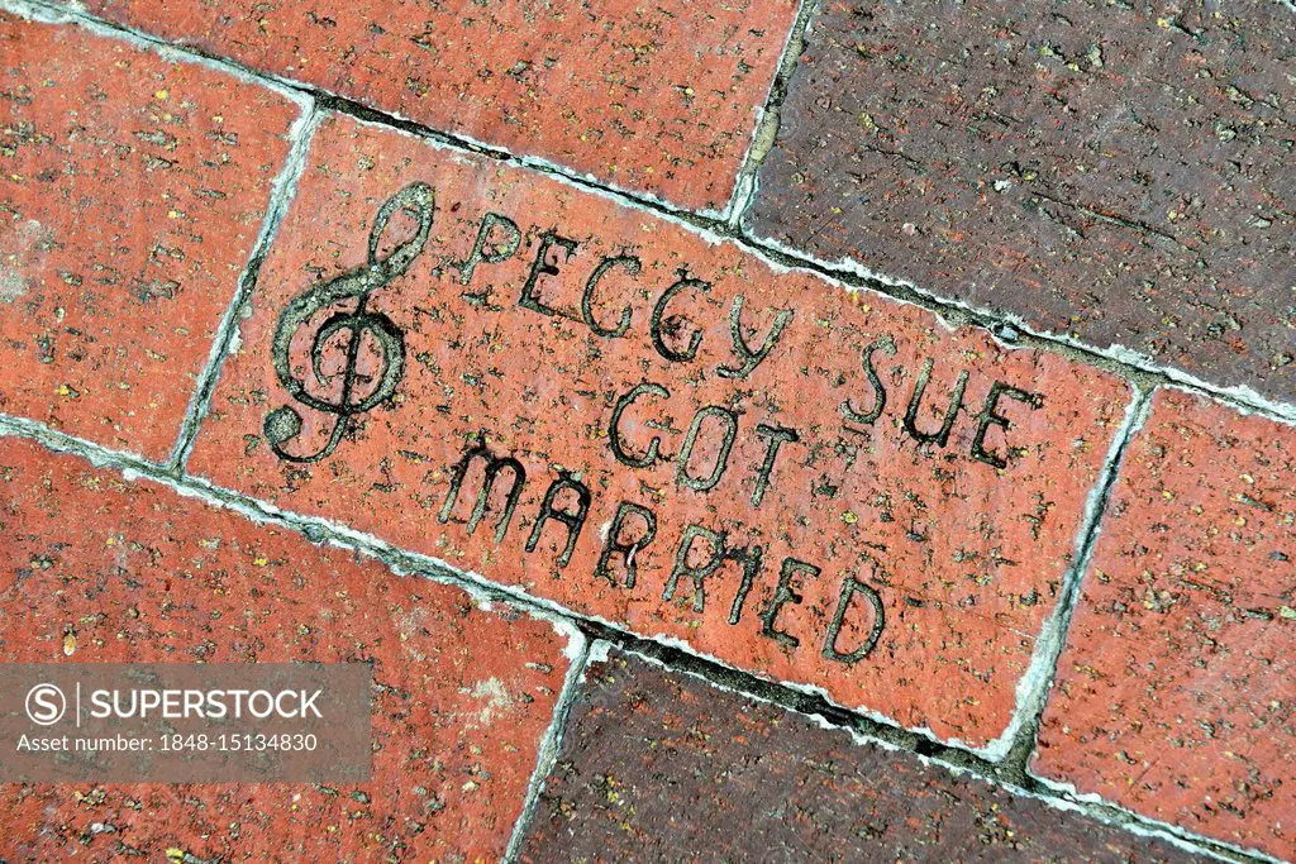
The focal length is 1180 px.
Input: Does the engraved red brick at x=684, y=429 fit in 20cm of space side to side?
Output: yes
Input: Which one is physically bigger: the engraved red brick at x=684, y=429, or the treble clef symbol? Reply in plain English.
Output: The engraved red brick, I'd say.
Input: Need depth of the treble clef symbol from the camera. [cm] Reply in plain English.
Output: The depth is 27.7cm.
Input: Determine whether the treble clef symbol is narrower than 1cm.
Output: no
Input: What's the 3D distance the engraved red brick at x=684, y=429 to the treble clef symbol at x=349, y=328, in cm? Reply in plain English.
Output: Approximately 8.2cm.
